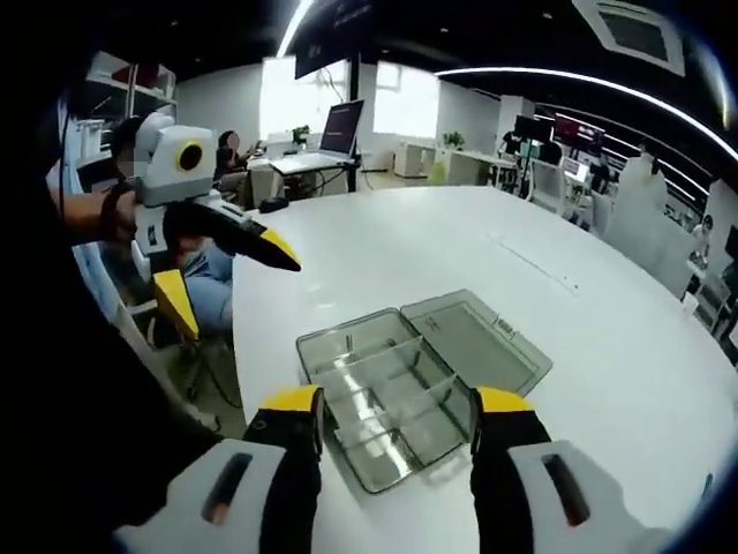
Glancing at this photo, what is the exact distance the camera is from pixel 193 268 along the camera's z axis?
725 mm

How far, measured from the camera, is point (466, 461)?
16.8cm

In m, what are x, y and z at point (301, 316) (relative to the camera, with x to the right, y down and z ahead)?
(-0.117, 0.049, 0.317)

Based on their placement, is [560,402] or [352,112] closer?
[560,402]

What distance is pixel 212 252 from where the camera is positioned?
2.703 feet

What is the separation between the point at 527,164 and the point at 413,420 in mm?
4566

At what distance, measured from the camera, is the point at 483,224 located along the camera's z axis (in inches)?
25.88

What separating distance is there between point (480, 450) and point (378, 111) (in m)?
5.498

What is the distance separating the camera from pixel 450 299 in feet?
1.050

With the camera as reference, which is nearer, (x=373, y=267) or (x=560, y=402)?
(x=560, y=402)

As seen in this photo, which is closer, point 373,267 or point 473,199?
point 373,267

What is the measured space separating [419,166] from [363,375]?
5.130 meters

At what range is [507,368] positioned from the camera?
238 mm

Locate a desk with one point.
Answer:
(311, 156)

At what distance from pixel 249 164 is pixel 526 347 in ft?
8.727

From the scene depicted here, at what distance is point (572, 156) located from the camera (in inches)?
79.91

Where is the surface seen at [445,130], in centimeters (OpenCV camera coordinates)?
(140.1, -359.6, 493.5)

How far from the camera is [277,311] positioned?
322 millimetres
